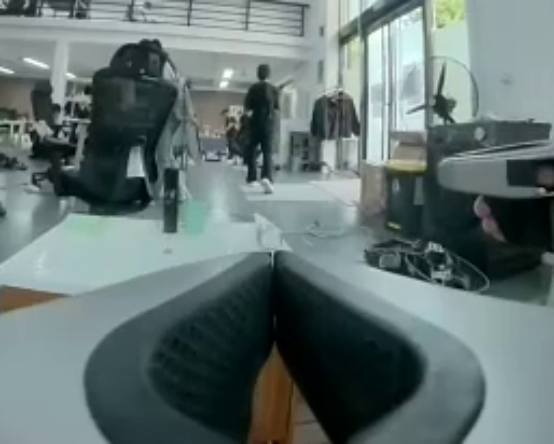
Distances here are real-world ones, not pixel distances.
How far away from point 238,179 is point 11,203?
3.090m

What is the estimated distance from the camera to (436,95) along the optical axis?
2.593 meters

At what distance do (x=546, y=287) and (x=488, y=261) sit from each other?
369mm

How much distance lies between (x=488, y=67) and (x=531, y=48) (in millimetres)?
482

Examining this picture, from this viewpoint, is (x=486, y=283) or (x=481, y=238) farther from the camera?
(x=481, y=238)

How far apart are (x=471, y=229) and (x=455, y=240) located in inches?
5.72

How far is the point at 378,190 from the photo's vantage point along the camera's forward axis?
325.9 centimetres

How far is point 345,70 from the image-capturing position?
5.780m

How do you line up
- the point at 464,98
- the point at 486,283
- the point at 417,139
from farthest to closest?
the point at 417,139
the point at 464,98
the point at 486,283

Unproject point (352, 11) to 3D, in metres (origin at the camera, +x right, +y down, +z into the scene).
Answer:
(1.529, -3.938, 5.288)

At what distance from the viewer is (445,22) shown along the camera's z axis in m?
3.109

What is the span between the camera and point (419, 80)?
149.77 inches

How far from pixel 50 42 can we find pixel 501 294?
25.518ft

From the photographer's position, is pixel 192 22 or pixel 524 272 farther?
pixel 192 22

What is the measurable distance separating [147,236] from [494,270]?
1.847 meters

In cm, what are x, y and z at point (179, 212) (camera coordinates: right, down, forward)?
(-27.9, -2.0, 95.1)

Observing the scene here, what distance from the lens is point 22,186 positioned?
3215 millimetres

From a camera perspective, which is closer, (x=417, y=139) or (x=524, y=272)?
(x=524, y=272)

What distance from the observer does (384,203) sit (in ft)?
9.793

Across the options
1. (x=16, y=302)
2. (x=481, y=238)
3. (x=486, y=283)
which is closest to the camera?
(x=16, y=302)

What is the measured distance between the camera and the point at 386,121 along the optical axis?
4688mm

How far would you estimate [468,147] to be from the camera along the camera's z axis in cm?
178.0

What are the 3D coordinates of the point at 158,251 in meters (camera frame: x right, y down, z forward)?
(-0.293, 0.083, 0.827)
